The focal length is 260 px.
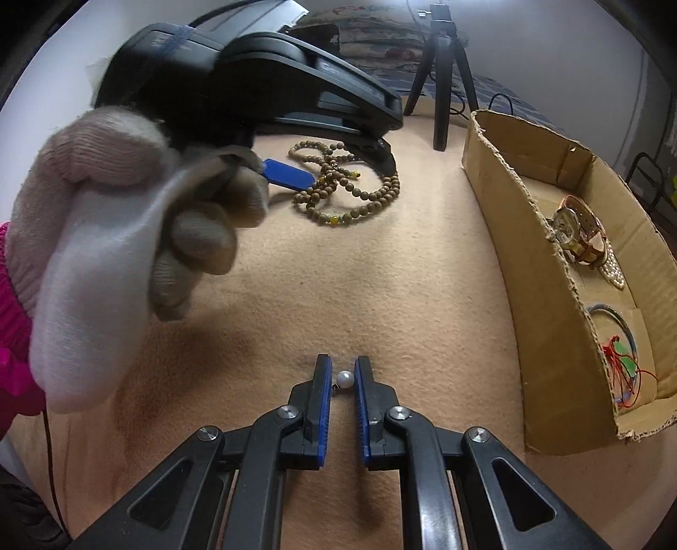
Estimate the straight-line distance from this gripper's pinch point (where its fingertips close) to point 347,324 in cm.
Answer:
2.1

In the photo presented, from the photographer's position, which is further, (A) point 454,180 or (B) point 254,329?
(A) point 454,180

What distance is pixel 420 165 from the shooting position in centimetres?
21.8

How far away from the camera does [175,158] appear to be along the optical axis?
7.0cm

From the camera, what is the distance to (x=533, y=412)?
0.286ft

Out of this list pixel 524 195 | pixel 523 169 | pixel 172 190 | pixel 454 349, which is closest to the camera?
pixel 172 190

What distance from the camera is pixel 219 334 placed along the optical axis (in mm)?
134

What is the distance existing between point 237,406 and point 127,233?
0.092 metres

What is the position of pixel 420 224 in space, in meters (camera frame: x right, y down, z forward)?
(0.055, -0.047, 0.169)

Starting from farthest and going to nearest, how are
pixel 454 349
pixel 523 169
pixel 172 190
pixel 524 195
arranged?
1. pixel 523 169
2. pixel 454 349
3. pixel 524 195
4. pixel 172 190

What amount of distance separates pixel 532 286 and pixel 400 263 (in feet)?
0.255

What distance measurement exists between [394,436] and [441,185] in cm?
19.8

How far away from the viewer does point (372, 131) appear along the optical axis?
110 mm

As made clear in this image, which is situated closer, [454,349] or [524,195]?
[524,195]

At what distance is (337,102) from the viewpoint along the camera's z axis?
0.293 ft

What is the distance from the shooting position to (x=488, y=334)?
121 millimetres

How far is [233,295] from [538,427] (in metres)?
0.178

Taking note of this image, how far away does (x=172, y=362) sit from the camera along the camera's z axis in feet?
0.411

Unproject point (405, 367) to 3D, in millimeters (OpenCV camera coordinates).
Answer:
(30, 35, 117)

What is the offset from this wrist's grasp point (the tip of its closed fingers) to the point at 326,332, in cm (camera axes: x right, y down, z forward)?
(-0.8, -1.7, 0.1)

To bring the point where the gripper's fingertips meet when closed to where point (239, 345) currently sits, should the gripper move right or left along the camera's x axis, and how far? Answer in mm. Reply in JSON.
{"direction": "left", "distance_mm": 55}

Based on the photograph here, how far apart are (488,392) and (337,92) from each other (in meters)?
0.148

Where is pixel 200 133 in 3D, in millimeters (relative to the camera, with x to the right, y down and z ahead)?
(-54, -61, 75)

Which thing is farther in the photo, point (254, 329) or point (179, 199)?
point (254, 329)

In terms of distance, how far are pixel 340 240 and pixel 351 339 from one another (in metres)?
0.069

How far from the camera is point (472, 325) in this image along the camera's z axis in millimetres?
125

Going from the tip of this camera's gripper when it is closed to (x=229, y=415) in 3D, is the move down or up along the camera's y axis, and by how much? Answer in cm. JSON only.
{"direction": "down", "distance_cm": 2.3}
